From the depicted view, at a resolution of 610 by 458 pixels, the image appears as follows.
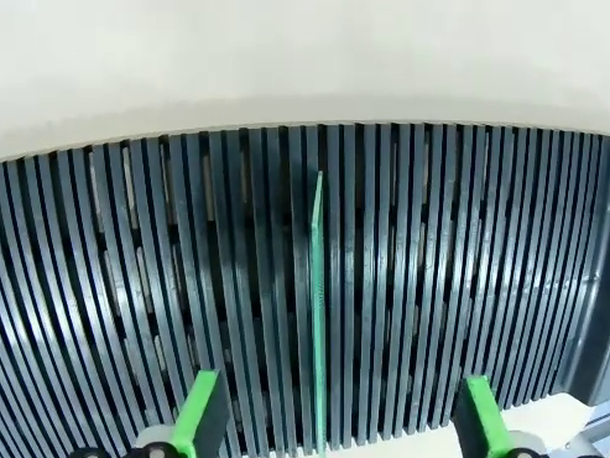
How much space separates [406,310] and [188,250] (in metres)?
0.108

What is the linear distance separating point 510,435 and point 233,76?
0.171 meters

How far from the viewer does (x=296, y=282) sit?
19.5 cm

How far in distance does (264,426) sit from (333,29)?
0.200 metres

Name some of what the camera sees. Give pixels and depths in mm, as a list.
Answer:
- BCB (317, 311): 193 mm
- rack (124, 275): 181 mm

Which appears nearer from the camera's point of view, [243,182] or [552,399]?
[243,182]

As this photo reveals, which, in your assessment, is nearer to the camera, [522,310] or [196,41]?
[196,41]

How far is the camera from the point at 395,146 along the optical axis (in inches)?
7.39

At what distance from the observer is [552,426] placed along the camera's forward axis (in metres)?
0.307

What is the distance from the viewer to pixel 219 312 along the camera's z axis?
0.198 meters

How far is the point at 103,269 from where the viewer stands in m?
0.179

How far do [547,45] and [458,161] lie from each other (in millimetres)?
96

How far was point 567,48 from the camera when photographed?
0.208 metres

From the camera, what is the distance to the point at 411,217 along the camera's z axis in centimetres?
19.8

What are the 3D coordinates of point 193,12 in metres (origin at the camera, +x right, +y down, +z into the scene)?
(-0.049, -0.094, 0.173)

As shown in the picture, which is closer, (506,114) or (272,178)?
(272,178)

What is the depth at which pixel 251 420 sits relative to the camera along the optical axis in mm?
216

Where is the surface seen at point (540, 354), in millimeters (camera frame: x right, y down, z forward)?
(147, 77, 242)
